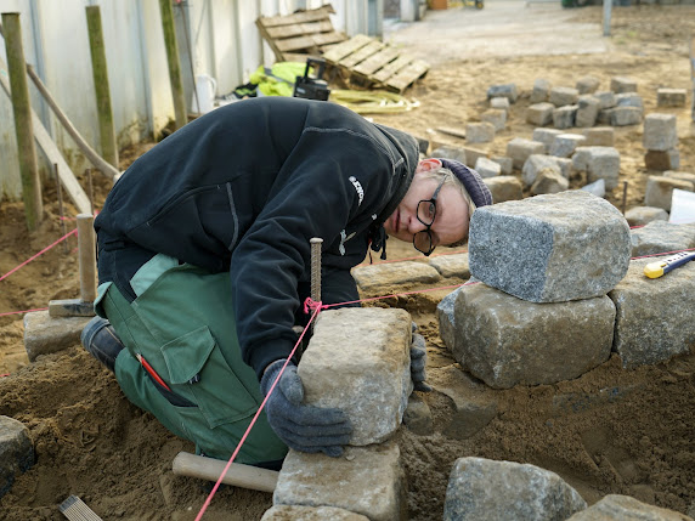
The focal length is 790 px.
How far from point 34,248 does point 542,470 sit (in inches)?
182

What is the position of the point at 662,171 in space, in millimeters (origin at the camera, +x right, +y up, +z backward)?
(3165, 891, -7942)

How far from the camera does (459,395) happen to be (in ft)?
9.99

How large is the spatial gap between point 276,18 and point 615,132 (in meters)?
5.86

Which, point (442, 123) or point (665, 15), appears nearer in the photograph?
point (442, 123)

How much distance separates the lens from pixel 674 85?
38.8 feet

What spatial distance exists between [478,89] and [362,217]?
32.3 feet

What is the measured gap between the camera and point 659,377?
317cm

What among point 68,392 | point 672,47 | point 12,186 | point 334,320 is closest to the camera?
point 334,320

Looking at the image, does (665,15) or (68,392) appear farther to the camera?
(665,15)

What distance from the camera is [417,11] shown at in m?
22.3

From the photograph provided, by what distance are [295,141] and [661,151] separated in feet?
19.7

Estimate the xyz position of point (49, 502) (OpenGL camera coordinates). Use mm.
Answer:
(-1119, -907, -2952)

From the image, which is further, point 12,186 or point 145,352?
point 12,186

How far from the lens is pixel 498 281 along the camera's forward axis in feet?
9.92

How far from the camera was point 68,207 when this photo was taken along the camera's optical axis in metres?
6.49

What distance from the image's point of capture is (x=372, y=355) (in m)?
2.56

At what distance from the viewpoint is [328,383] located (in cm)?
250

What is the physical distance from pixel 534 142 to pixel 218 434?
6204 mm

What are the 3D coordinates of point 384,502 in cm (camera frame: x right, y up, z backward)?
(11, -71, -233)

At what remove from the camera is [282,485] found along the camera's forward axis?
241 cm

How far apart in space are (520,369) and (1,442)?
77.0 inches

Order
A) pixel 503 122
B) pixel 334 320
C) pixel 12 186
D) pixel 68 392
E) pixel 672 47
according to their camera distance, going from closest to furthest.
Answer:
pixel 334 320
pixel 68 392
pixel 12 186
pixel 503 122
pixel 672 47
